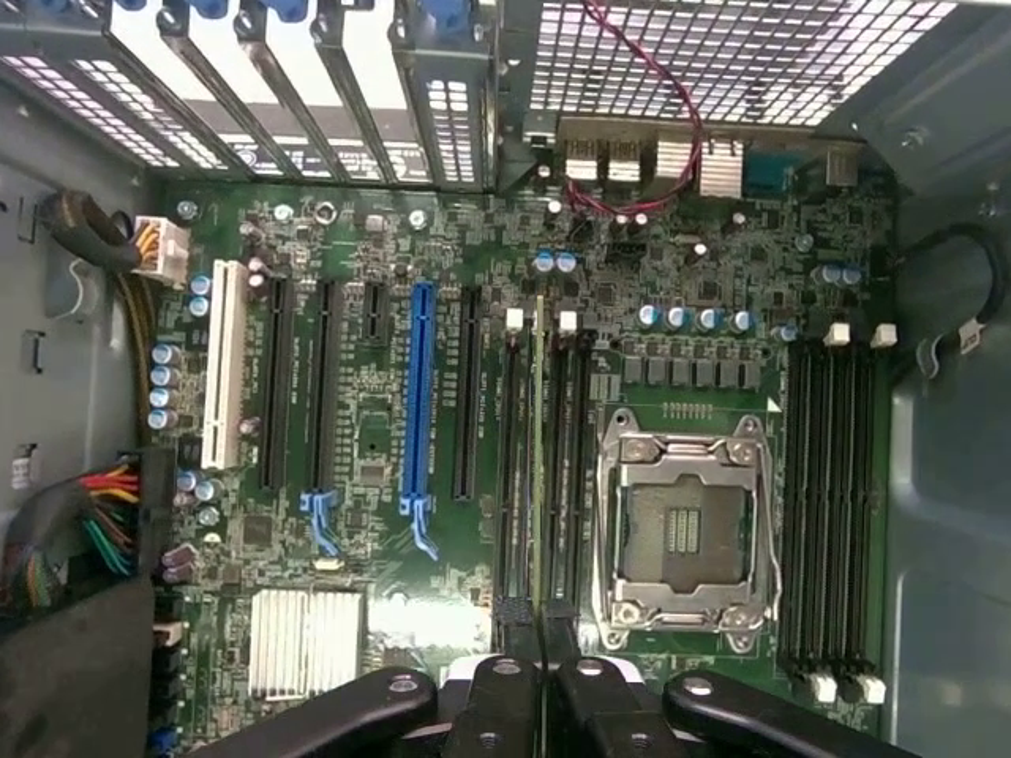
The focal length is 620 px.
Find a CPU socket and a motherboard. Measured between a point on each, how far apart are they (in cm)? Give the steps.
CPU socket: pixel (686, 561), depth ≈ 26.5 cm
Motherboard: pixel (439, 406), depth ≈ 26.8 cm
Gap across the image ≈ 12.5 cm
Depth gap = 26.8 - 26.5 = 0.3 cm
Distance = √(gap across the image² + depth gap²) = √(12.5² + 0.3²) = 12.5 cm
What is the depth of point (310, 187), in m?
0.272
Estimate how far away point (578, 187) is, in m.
0.267
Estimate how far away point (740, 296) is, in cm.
27.2
